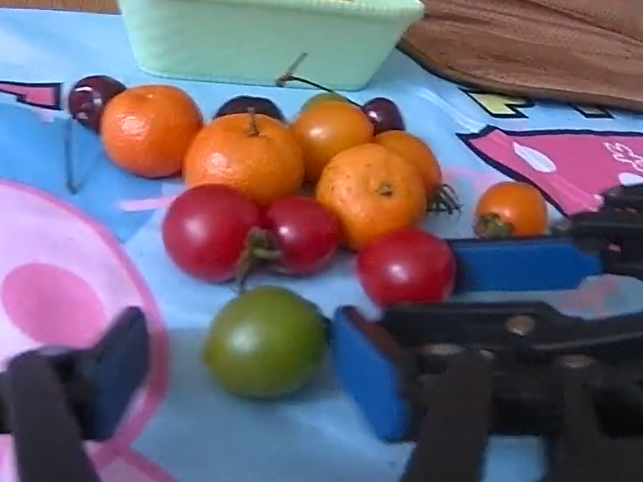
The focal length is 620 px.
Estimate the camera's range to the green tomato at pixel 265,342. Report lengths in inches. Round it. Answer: About 6in.
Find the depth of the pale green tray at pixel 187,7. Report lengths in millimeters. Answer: About 281mm.
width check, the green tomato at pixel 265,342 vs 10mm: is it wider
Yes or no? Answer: Yes.
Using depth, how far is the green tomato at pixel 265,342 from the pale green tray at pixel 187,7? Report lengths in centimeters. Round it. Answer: About 19cm.
